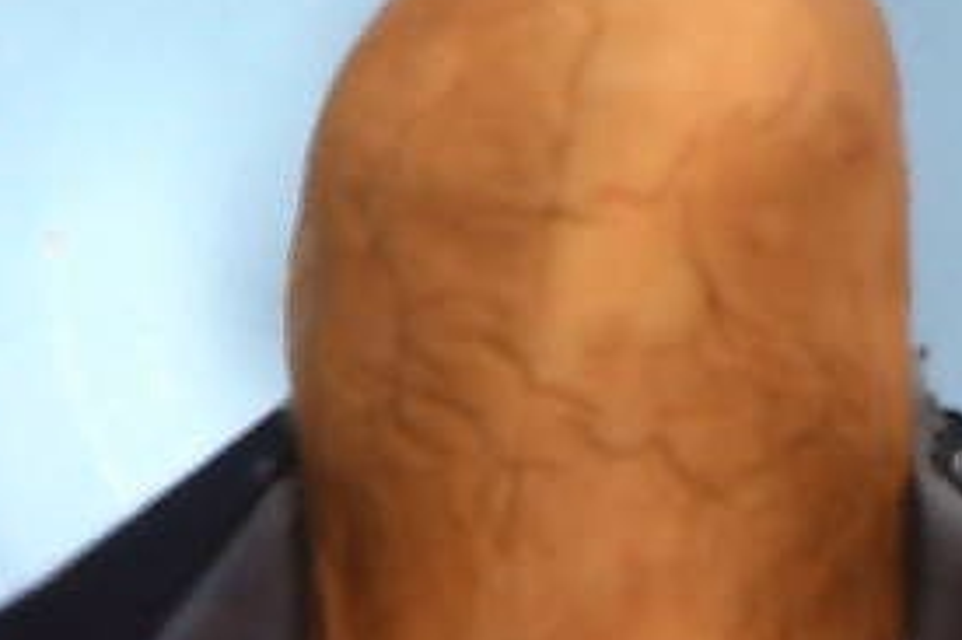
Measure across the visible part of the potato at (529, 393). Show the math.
Physical span ≈ 4.7 cm
Edges: (295, 395), (911, 390)
Apparent span = √((911 − 295)² + (395 − 390)²) = 616 px
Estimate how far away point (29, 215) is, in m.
0.165
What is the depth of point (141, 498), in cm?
16.8
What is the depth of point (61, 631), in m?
0.090
